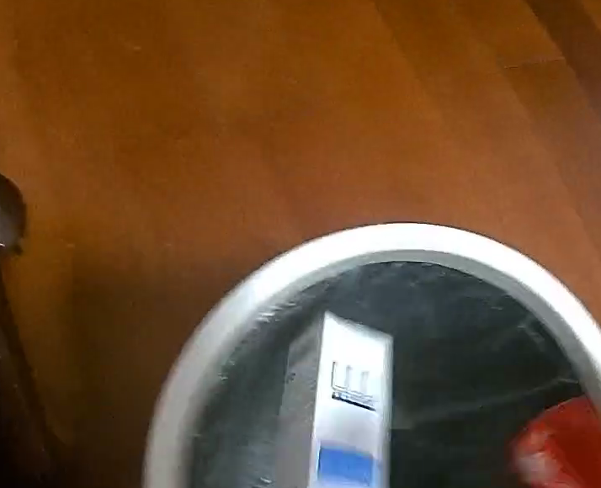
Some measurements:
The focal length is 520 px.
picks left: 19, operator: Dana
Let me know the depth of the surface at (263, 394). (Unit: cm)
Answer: roughly 24.1 centimeters
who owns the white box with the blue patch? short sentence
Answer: I can't tell who owns it from the photo.
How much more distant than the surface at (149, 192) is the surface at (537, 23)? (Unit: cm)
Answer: roughly 14.0 centimeters
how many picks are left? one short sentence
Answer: There are 19 picks left.
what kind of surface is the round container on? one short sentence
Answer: It's on a brown wooden surface.
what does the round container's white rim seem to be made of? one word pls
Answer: Plastic
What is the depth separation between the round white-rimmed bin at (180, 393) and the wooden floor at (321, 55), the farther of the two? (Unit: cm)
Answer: roughly 37.6 centimeters
